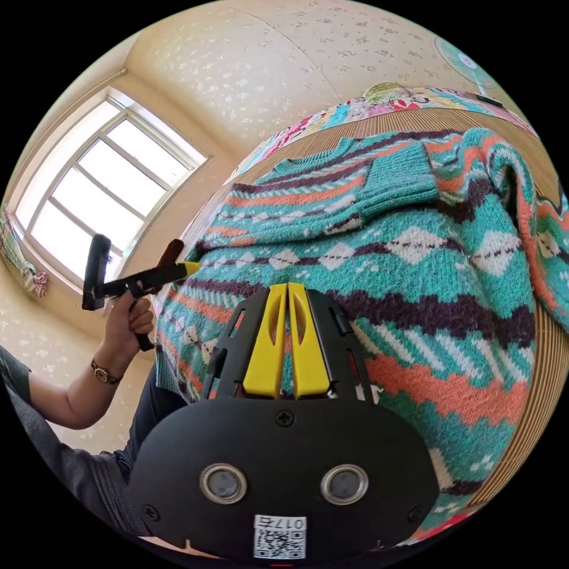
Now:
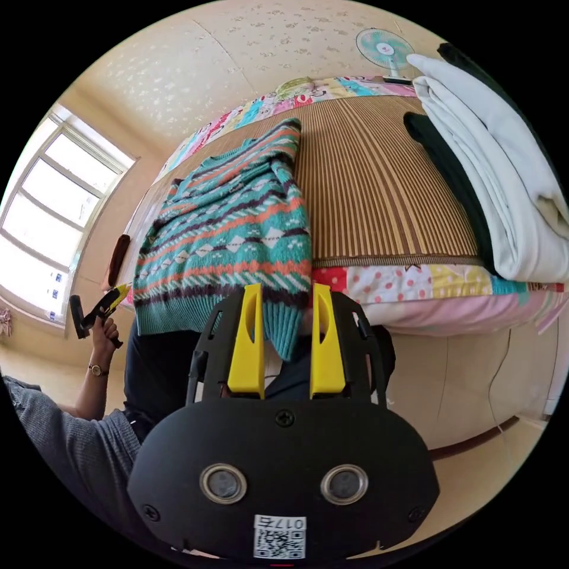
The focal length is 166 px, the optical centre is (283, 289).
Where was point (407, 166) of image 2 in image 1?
out of view
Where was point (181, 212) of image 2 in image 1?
[231, 240]
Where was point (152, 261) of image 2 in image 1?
[183, 302]
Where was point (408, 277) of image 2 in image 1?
out of view
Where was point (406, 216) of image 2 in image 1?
out of view
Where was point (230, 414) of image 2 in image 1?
on the gripper
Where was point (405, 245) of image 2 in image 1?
out of view
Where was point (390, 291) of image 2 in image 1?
out of view
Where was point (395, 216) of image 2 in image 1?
out of view
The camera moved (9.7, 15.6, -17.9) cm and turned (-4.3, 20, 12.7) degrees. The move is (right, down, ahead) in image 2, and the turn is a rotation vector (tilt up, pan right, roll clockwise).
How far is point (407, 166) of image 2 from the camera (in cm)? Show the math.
Same point in image 1: out of view, so can't triangulate
Depth by eye ≈ 22.2 cm
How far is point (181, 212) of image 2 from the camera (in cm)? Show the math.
Same point in image 1: (231, 240)
Lens distortion: too large to triangulate
Depth by eye ≈ 42.1 cm
